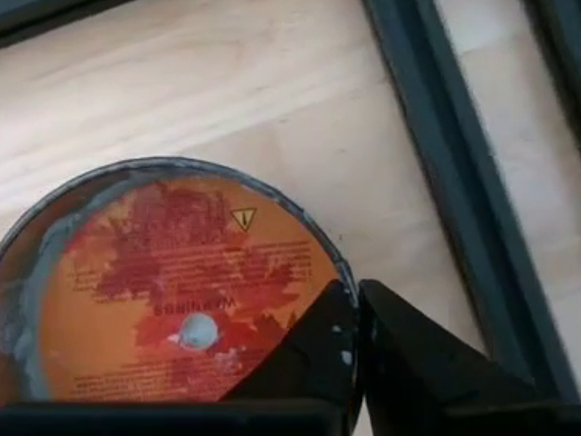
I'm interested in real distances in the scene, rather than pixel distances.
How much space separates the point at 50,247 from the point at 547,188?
157mm

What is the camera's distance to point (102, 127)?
0.639 feet

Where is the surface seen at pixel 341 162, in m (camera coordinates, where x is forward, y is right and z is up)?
(0.183, 0.019, 0.020)

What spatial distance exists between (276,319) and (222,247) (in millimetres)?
19

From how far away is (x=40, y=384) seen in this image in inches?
4.22

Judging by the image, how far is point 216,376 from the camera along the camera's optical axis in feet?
0.342

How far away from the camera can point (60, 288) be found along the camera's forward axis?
0.108m

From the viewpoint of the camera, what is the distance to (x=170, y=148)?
0.190 m

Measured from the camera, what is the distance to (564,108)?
17.0 cm

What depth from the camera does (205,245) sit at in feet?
0.346

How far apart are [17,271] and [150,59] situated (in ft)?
0.377

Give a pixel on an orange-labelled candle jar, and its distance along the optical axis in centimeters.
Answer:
(154,288), 10.6 centimeters

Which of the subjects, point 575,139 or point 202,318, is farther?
point 575,139

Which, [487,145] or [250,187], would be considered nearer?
[250,187]

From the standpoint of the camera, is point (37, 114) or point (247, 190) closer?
point (247, 190)

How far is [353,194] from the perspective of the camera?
18.2cm

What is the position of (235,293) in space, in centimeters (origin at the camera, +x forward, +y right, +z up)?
(10.5, -1.2, -1.6)
